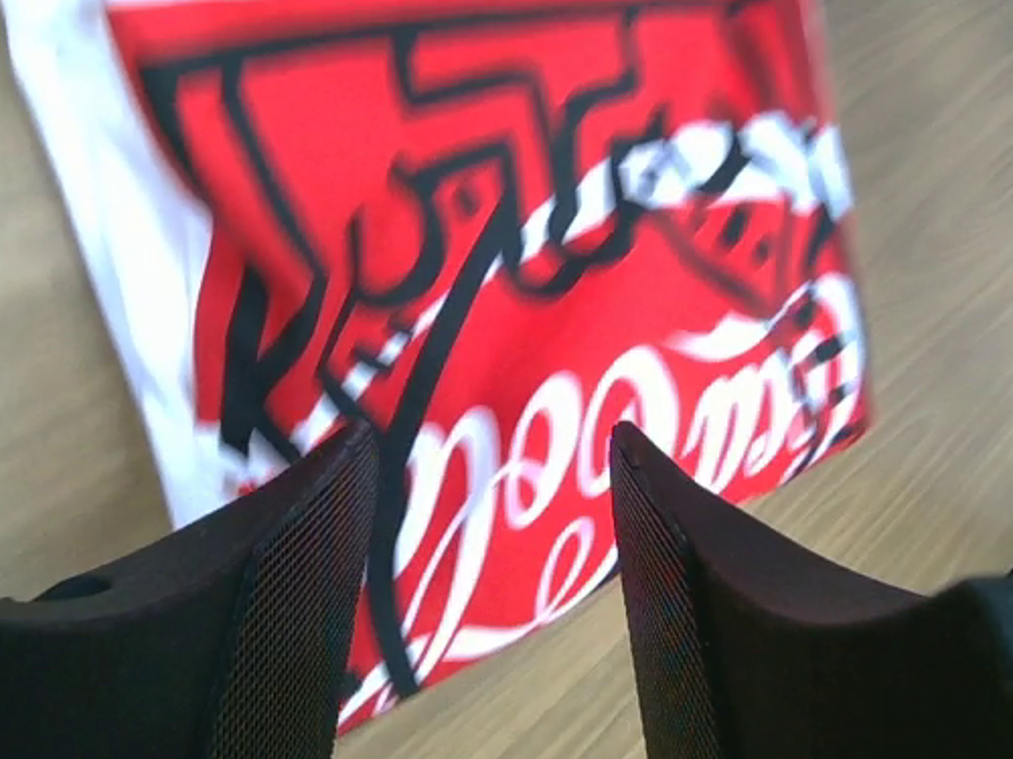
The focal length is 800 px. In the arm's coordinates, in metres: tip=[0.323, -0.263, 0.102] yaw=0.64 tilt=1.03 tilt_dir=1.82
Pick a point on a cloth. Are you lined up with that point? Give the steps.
Cloth: at (483, 183)
Spot straight below the gripper: (330, 416)
Offset right in the picture ≈ 0.035 m
Offset up in the picture ≈ 0.067 m
Picture right, in the arm's axes = (cos(yaw), sin(yaw)) = (cos(0.64), sin(0.64)) = (0.802, 0.597)
Picture up, in the arm's axes = (-sin(yaw), cos(yaw)) = (-0.597, 0.802)
Move = offset right * picture right + offset up * picture up = 0.035 * (0.802, 0.597) + 0.067 * (-0.597, 0.802) = (-0.012, 0.075) m
Target = tip + move = (0.323, -0.263) + (-0.012, 0.075) = (0.311, -0.188) m
Length of the move = sqrt((-0.012)^2 + 0.075^2) = 0.076 m
Lined up (within 0.02 m)? 0.076 >= 0.02, so no
